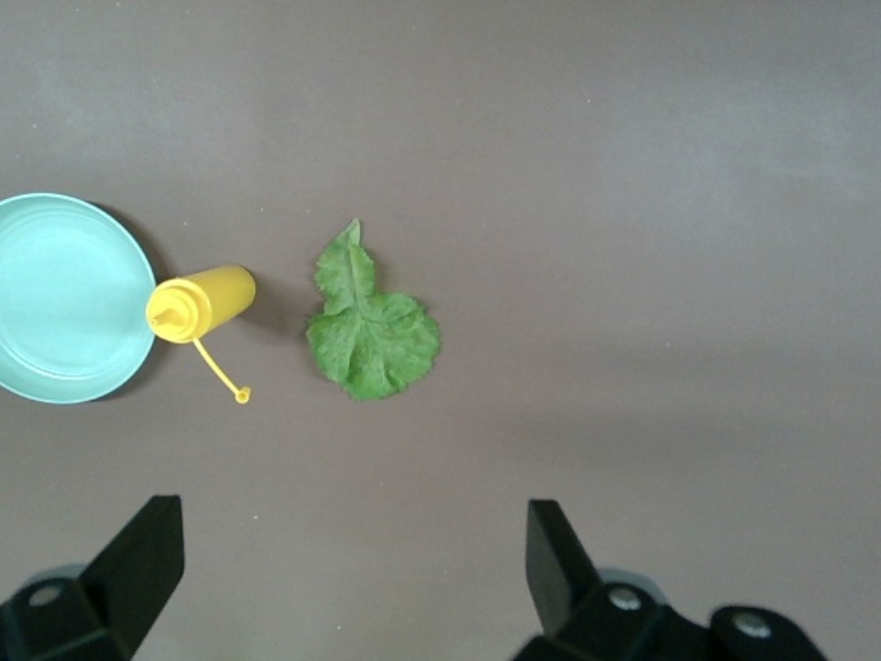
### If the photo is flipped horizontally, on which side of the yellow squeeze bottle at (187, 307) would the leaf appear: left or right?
Left

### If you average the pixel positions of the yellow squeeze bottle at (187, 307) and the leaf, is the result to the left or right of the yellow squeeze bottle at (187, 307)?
Right

